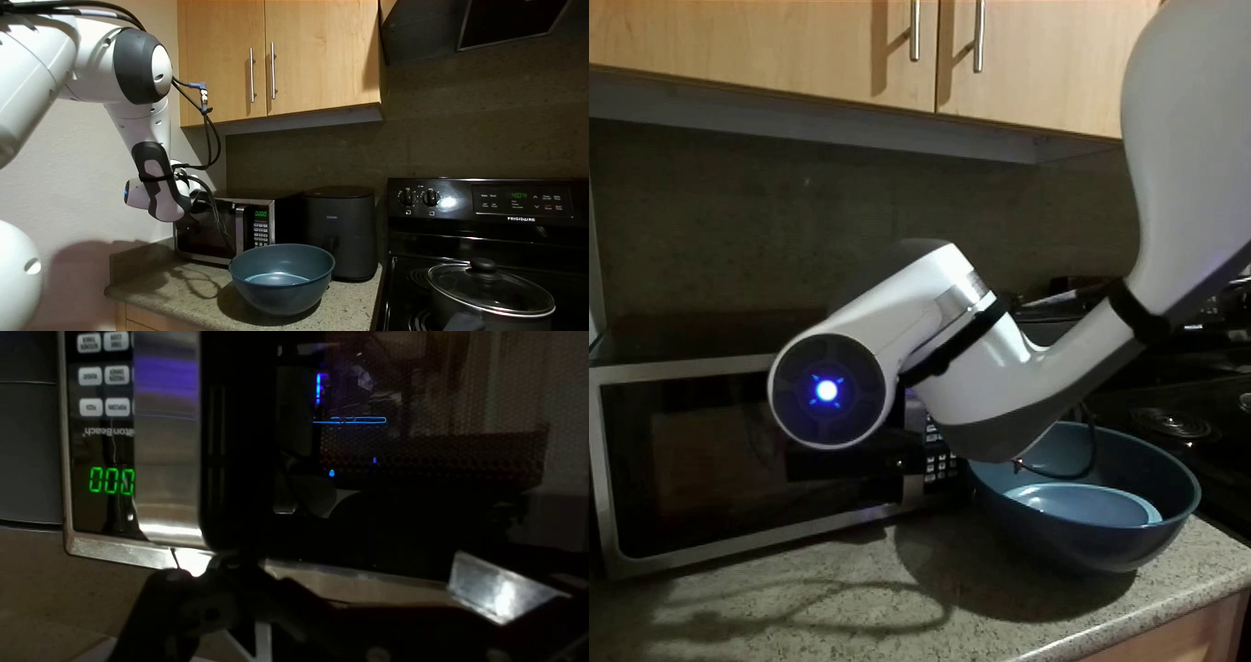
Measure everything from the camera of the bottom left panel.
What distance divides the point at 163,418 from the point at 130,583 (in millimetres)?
634

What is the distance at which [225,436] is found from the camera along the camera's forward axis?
5.27 inches

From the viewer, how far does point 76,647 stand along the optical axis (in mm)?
674

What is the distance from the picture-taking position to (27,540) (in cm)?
73.1

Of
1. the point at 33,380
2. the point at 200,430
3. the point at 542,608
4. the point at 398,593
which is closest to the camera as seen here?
the point at 542,608

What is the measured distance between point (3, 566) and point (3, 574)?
0.018 m

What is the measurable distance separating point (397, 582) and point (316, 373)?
107mm

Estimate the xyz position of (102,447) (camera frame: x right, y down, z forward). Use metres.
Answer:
(-0.109, -0.028, 0.189)

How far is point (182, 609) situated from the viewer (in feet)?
0.320

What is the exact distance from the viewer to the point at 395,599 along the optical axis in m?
0.150

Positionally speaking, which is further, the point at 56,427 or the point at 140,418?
the point at 56,427

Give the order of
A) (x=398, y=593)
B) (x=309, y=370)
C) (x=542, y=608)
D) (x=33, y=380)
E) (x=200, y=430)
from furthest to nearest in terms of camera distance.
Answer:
(x=33, y=380)
(x=309, y=370)
(x=398, y=593)
(x=200, y=430)
(x=542, y=608)

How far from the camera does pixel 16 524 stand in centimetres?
32.1

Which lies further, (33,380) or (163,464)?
(33,380)

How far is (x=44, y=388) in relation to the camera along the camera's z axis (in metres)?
0.296

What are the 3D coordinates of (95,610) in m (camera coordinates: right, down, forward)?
(-0.415, 0.235, 0.695)

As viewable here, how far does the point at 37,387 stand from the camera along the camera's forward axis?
0.296 metres

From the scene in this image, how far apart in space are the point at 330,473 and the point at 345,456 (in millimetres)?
12

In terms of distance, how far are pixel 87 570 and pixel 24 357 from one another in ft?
1.701

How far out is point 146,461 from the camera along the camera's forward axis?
132 millimetres

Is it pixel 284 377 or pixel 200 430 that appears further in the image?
pixel 284 377

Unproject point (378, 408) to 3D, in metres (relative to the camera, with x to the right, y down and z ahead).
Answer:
(0.040, -0.043, 0.163)

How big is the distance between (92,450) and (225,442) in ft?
0.343
